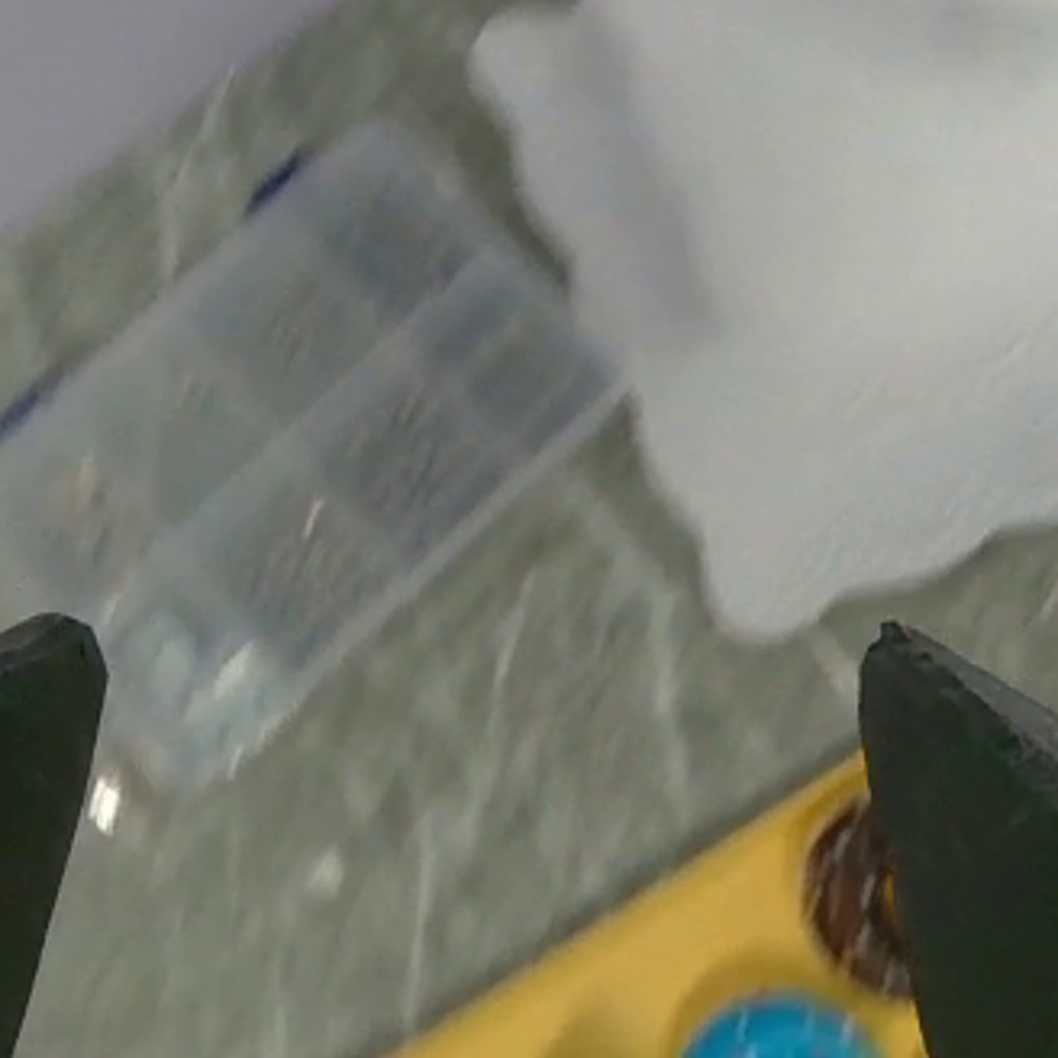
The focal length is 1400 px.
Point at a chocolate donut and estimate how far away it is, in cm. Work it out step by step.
Position in the image: (840, 872)
Edges: (837, 818), (864, 986)
Size in the image = sqrt((864 - 837)**2 + (986 - 818)**2) = 170 px
Actual size ~ 5.3 cm
Distance = focal length * actual size / size in the image = 1400 * 5.3 / 170 = 43.6 cm
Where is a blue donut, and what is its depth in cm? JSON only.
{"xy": [775, 1053], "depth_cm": 41.7}
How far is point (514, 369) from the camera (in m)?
0.465
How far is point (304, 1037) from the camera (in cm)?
45.9
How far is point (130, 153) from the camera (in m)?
0.543
